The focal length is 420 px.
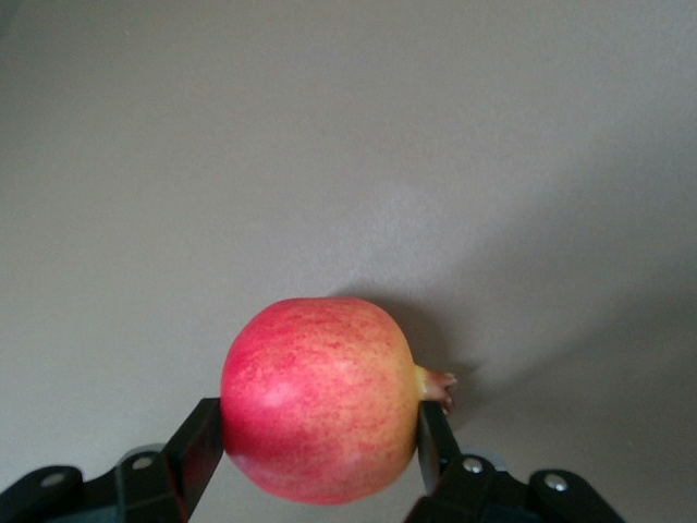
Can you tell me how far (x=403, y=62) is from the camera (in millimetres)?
199

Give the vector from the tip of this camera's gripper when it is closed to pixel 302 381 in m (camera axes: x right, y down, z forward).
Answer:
(-0.004, -0.023, -0.034)

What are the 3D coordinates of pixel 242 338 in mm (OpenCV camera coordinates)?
(-39, 27, 150)

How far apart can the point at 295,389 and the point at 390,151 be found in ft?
0.396

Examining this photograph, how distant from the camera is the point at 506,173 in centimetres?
18.2

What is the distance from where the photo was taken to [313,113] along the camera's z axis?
0.701ft

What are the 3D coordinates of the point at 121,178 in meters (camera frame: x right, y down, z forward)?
(-0.139, -0.051, 0.253)

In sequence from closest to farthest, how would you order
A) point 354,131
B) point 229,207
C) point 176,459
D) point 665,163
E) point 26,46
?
point 176,459 < point 665,163 < point 354,131 < point 229,207 < point 26,46

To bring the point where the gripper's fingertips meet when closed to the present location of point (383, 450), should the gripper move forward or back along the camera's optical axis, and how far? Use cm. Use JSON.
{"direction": "back", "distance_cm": 3.2}

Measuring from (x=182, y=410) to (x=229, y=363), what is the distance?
11.5 centimetres

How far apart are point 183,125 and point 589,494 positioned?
0.246 metres

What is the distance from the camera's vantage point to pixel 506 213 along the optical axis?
0.181 meters

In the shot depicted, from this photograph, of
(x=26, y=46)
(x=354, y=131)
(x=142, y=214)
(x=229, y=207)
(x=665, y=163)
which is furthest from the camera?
(x=26, y=46)

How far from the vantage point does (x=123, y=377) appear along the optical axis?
0.251 m

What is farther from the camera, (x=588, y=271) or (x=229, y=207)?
(x=229, y=207)

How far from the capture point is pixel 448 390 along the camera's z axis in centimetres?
15.4

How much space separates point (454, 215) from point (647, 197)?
0.074 m

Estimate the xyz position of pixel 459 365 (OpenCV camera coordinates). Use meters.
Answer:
(0.048, 0.045, 0.186)

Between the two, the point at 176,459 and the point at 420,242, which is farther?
the point at 420,242

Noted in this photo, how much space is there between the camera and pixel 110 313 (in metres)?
0.255

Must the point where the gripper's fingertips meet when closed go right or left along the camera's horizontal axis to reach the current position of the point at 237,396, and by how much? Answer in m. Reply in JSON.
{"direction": "left", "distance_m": 0.026}

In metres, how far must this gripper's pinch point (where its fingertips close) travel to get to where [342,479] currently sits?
0.036

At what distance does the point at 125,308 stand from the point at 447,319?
0.615 ft

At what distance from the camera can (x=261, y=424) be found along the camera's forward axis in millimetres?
130

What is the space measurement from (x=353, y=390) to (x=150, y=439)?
0.570 ft

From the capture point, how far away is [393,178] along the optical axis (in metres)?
0.199
